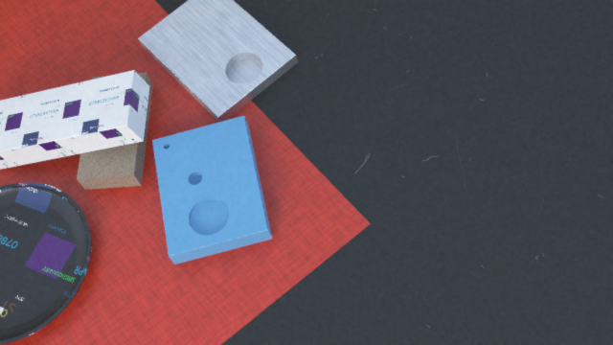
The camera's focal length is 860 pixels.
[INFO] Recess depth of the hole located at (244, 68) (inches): 0.4 inches
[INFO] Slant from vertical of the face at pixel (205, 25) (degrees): 90°
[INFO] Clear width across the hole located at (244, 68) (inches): 1.3 inches
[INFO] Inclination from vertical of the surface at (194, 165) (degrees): 90°
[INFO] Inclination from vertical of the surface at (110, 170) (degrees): 90°
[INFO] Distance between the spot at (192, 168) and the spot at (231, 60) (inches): 4.4 inches
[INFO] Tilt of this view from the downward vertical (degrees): 30°
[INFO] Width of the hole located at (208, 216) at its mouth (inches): 1.3 inches
